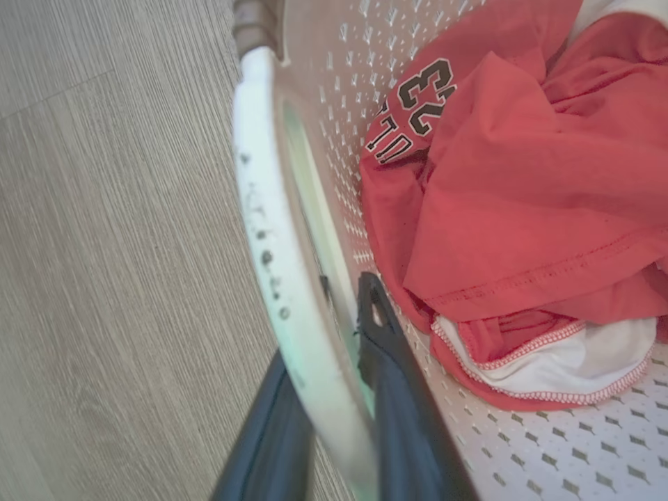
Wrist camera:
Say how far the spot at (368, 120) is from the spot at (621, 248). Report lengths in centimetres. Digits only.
12.6
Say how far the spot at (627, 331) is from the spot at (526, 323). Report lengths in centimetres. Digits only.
5.3
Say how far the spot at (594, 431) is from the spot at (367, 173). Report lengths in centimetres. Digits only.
15.9
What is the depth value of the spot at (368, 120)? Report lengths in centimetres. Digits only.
16.0
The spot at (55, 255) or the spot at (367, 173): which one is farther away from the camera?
spot at (55, 255)
